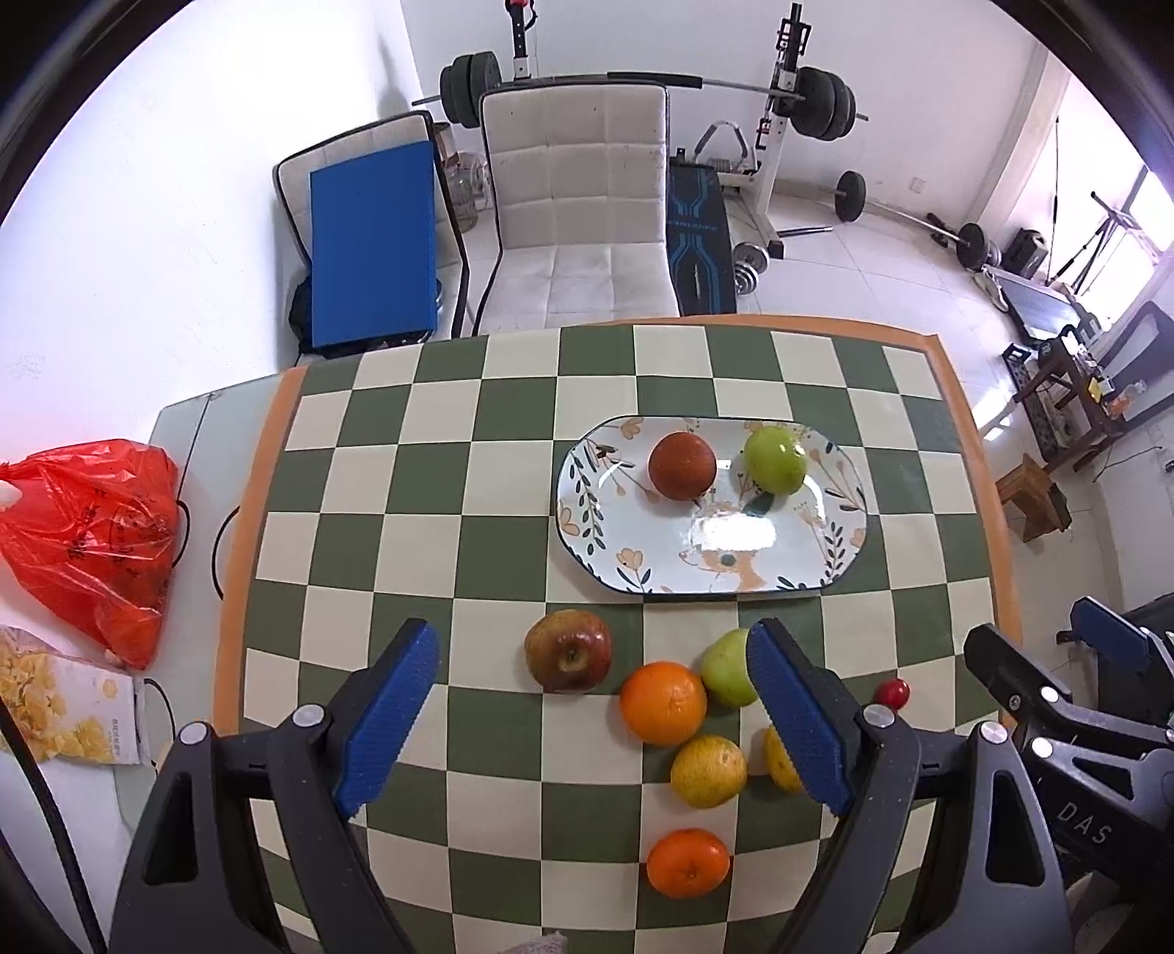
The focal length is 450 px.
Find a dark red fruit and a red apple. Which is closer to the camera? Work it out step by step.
Dark red fruit: at (682, 466), depth ≈ 34.7 cm
Red apple: at (566, 650), depth ≈ 29.8 cm
Compare the depths: 29.8 < 34.7
Closer: red apple
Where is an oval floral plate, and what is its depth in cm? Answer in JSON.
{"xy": [837, 543], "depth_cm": 35.8}
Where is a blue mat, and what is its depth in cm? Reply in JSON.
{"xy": [370, 243], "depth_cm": 75.8}
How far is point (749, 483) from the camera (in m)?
0.392
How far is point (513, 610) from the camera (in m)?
0.365
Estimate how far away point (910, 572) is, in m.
0.358
